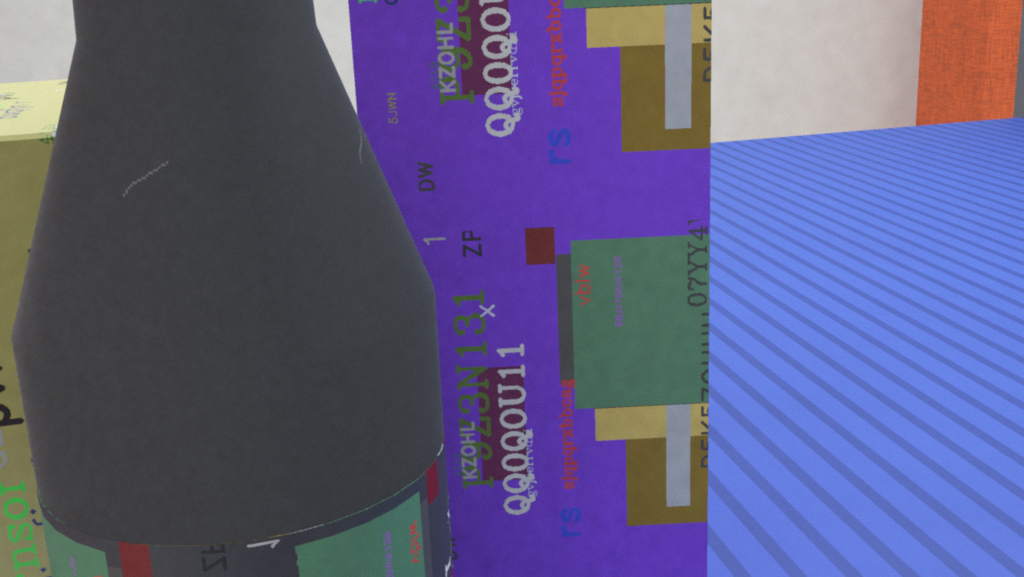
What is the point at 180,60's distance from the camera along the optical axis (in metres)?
0.144

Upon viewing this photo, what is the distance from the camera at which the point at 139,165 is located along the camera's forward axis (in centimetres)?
14.4

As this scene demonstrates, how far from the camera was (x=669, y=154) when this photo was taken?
208 mm

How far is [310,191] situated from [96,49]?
0.032 m

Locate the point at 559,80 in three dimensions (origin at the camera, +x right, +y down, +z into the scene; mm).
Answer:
(8, -37, 204)

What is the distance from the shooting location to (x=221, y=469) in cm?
14.6

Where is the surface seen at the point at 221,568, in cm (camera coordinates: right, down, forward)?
(-3.7, 3.6, 14.9)

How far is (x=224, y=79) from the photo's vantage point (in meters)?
0.145

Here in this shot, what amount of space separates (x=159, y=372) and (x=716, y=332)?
44.8 cm

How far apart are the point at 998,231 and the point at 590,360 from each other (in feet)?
1.936

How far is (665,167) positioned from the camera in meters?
0.209

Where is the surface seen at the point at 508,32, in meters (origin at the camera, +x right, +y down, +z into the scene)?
(-0.001, -0.044, 0.201)

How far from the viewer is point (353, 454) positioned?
153 mm

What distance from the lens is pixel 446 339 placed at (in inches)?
8.54

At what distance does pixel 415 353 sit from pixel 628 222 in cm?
6.5

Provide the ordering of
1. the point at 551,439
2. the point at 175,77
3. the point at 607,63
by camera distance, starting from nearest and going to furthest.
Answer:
the point at 175,77 < the point at 607,63 < the point at 551,439

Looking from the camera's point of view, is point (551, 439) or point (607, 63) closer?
point (607, 63)

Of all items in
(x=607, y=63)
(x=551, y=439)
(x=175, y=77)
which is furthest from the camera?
(x=551, y=439)

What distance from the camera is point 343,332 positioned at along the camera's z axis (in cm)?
14.9

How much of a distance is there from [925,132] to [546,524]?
952mm

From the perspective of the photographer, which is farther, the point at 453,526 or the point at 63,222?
the point at 453,526
